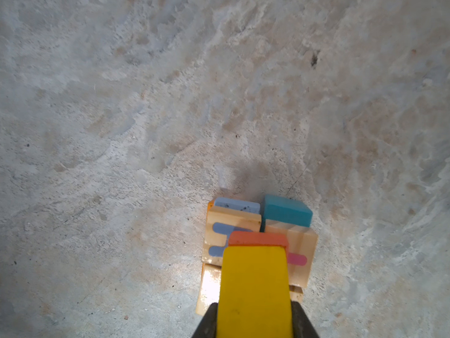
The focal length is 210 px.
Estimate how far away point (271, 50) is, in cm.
14.1
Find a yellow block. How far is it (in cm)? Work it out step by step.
Location: (255, 327)
Opposite edges: (219, 303), (290, 304)
Span in the image = sqrt((290 - 219)**2 + (304 - 303)**2) = 71 px
True span ~ 2.9 cm
Distance = focal length * true span / span in the image = 210 * 2.9 / 71 = 8.6 cm
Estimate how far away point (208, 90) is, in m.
0.15
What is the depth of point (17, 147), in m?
0.15
